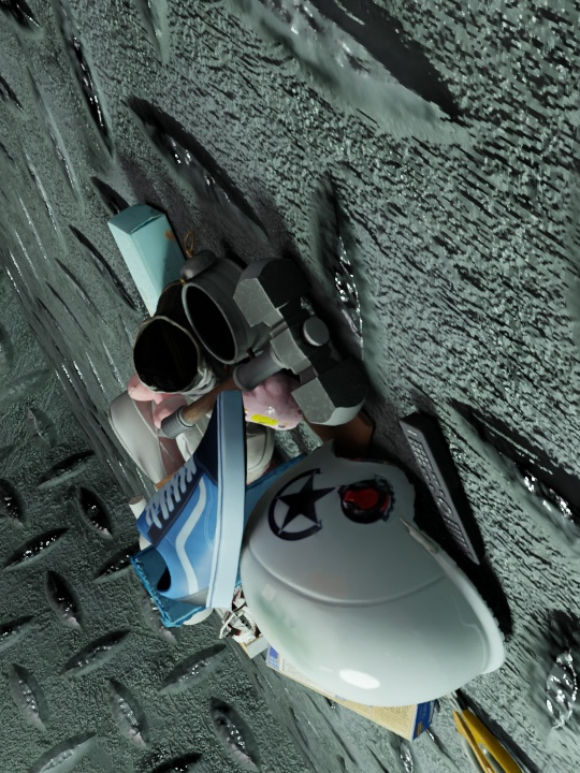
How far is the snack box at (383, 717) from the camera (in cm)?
116.5
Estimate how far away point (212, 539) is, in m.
1.25
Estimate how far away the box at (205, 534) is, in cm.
107.6
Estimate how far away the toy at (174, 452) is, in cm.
122.9
